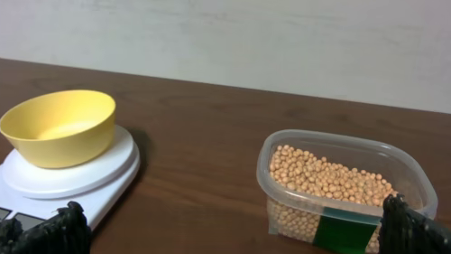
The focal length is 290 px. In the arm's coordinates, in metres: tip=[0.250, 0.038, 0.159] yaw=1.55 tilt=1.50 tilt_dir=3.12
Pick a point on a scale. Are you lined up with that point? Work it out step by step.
Scale: at (22, 192)
Going straight down, the gripper lands: below the image
Gap right in the image ~ -0.213 m
Gap up in the image ~ 0.167 m
Image right, in the arm's axes = (cos(yaw), sin(yaw)) = (cos(1.55), sin(1.55)) = (0.021, 1.000)
Image up, in the arm's axes = (-sin(yaw), cos(yaw)) = (-1.000, 0.021)
Move = gap right * image right + gap up * image up = -0.213 * (0.021, 1.000) + 0.167 * (-1.000, 0.021) = (-0.171, -0.209) m
Target = tip + move = (0.250, 0.038) + (-0.171, -0.209) = (0.079, -0.171) m
Distance to move = sqrt((-0.171)**2 + (-0.209)**2) = 0.270 m
Lined up (within 0.02 m)? 0.270 >= 0.02, so no
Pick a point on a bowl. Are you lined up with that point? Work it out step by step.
Bowl: at (56, 127)
Going straight down, the gripper lands: below the image
Gap right in the image ~ -0.221 m
Gap up in the image ~ 0.262 m
Image right, in the arm's axes = (cos(yaw), sin(yaw)) = (cos(1.55), sin(1.55)) = (0.021, 1.000)
Image up, in the arm's axes = (-sin(yaw), cos(yaw)) = (-1.000, 0.021)
Move = gap right * image right + gap up * image up = -0.221 * (0.021, 1.000) + 0.262 * (-1.000, 0.021) = (-0.267, -0.215) m
Target = tip + move = (0.250, 0.038) + (-0.267, -0.215) = (-0.017, -0.177) m
Distance to move = sqrt((-0.267)**2 + (-0.215)**2) = 0.343 m
Lined up (within 0.02 m)? 0.343 >= 0.02, so no
